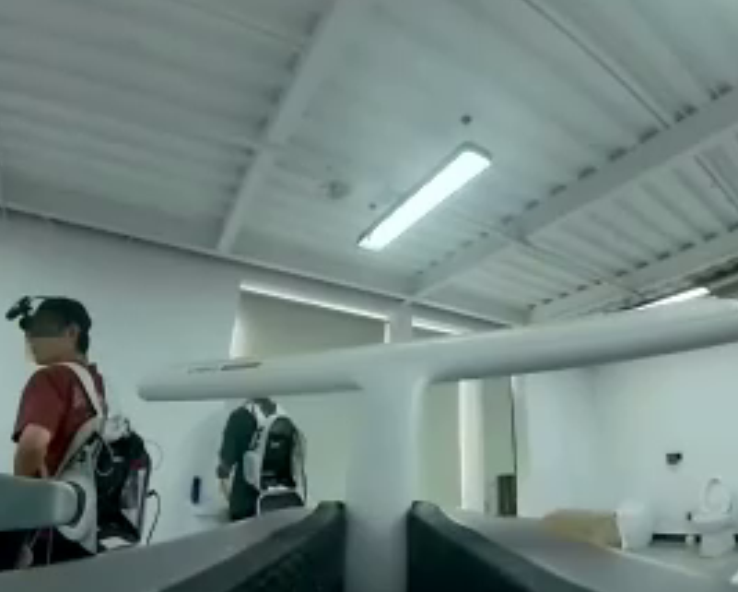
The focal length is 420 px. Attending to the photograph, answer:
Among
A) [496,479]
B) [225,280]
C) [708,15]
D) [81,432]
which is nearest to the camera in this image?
[81,432]

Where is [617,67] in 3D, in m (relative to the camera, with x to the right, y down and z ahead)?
(1.262, -1.162, 1.788)

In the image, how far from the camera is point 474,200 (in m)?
2.992

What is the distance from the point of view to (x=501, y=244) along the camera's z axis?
3310 millimetres

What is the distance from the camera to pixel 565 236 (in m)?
3.374

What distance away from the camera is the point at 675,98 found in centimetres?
190.2

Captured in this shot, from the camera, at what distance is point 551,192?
9.300ft

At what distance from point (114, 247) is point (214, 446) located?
182.9 cm

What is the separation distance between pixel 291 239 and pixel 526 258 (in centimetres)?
217.3

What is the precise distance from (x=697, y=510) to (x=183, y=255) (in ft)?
19.823

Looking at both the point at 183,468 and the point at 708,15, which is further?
the point at 183,468

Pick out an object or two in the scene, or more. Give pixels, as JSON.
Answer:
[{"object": "blade bar", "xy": [451, 355]}, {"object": "handle", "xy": [377, 543]}]

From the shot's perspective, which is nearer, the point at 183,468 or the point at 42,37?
the point at 42,37

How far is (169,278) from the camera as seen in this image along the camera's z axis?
332.2 cm

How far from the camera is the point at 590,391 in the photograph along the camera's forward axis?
5.098 m

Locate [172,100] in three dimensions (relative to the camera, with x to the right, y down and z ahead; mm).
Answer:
(-1113, -1109, 2122)

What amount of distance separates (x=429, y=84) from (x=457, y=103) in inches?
8.07

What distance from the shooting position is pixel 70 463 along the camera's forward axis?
1018 millimetres
